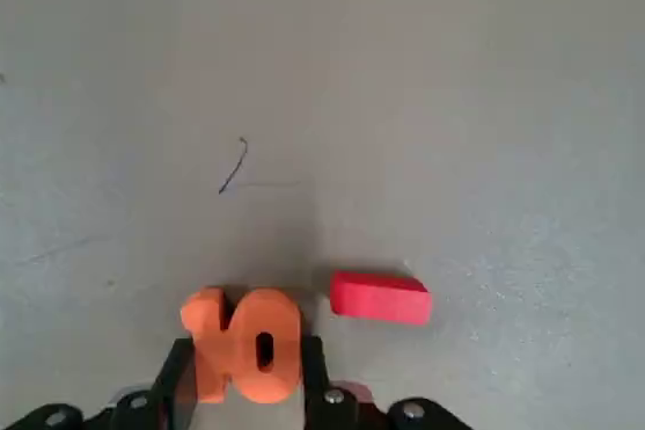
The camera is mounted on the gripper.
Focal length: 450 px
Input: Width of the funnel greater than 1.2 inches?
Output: I'd need a view that shows the funnel, and this one doesn't.
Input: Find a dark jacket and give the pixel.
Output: There isn't a dark jacket in this view.
